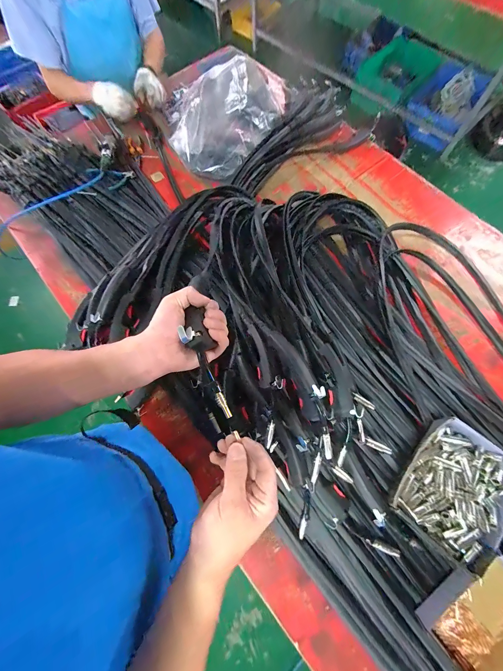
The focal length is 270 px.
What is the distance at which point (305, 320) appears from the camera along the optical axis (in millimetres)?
654

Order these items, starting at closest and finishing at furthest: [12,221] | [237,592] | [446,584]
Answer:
[446,584] → [12,221] → [237,592]

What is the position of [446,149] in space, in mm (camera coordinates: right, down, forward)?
(1476, -1404, 2025)

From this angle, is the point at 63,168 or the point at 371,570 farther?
the point at 63,168

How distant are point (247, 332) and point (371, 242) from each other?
1.691 ft

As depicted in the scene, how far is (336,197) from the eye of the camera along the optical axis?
87.6 centimetres

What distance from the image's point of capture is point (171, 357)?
1.169 ft

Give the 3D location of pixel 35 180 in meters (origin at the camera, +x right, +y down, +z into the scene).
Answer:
(-0.727, -0.522, 0.903)

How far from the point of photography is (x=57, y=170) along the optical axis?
0.90m

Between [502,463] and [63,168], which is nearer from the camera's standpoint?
[502,463]

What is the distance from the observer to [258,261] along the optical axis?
0.78 metres

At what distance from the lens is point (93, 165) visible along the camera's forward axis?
91.7 cm

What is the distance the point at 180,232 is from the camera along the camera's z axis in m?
0.80

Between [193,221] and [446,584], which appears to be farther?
[193,221]

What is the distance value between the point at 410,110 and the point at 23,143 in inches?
96.84

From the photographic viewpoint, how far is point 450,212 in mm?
902

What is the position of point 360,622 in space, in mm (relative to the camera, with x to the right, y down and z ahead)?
(226, 593, 555)

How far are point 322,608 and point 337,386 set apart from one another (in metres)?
0.47

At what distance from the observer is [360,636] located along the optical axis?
554mm

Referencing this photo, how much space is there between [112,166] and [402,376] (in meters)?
1.16

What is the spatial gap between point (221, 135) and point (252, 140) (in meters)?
0.11

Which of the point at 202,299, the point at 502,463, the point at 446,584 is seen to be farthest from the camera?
the point at 502,463

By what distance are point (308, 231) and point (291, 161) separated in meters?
0.32
